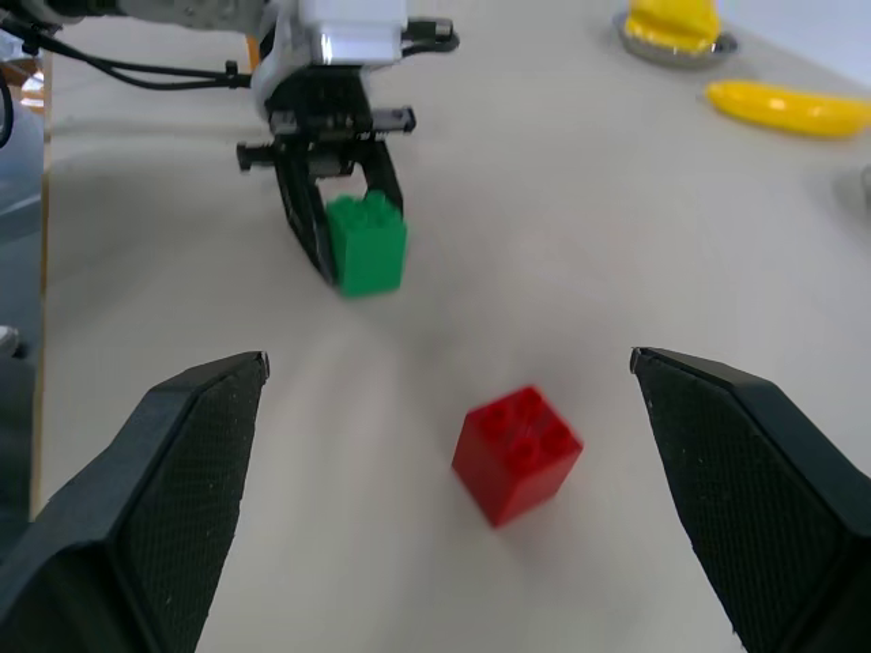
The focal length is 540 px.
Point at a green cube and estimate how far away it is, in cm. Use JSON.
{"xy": [368, 227], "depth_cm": 25.1}
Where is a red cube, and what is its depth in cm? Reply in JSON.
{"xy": [515, 455], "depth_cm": 18.0}
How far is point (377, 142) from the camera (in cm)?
29.2
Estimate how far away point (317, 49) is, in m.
0.215
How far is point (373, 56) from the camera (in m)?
0.223
